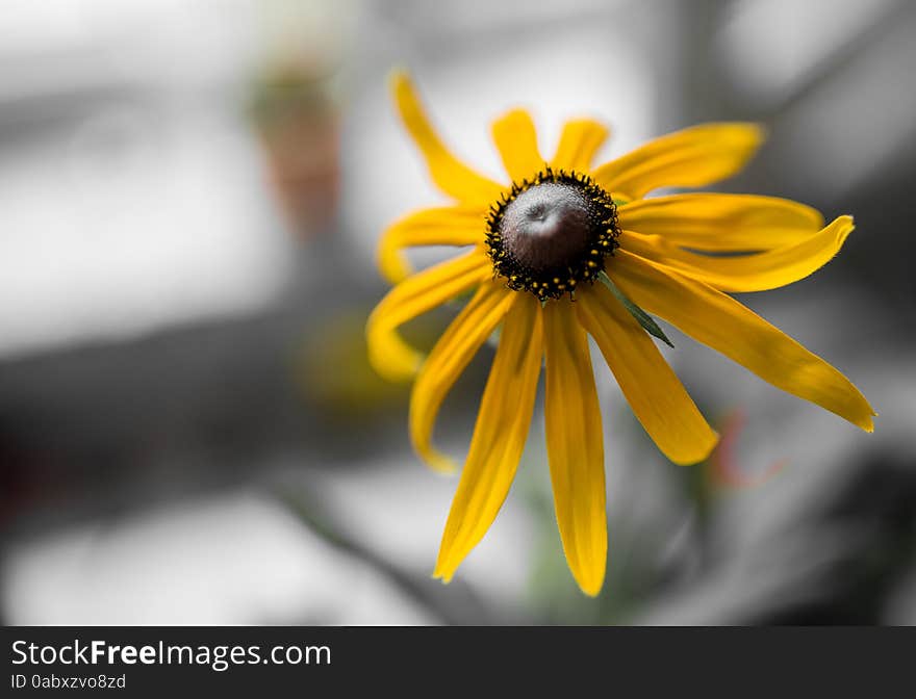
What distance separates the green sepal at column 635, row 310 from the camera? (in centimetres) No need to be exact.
16 cm

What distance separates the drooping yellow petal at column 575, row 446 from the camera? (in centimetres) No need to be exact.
16 cm

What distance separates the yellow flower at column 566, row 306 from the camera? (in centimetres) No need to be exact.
16 cm

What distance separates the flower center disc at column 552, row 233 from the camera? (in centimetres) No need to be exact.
16 cm

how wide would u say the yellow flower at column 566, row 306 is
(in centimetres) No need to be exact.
6 cm

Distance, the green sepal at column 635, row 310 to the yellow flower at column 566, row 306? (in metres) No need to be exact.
0.01 m

